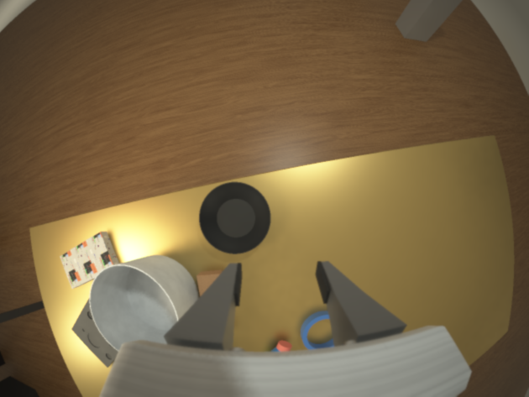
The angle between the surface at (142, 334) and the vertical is 0 deg.
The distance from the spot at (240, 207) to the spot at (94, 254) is 0.358 m.
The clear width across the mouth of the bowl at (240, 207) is 0.133 m.
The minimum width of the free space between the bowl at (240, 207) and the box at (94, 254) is 0.227 m.
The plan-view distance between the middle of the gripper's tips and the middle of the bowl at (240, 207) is 0.064 m.
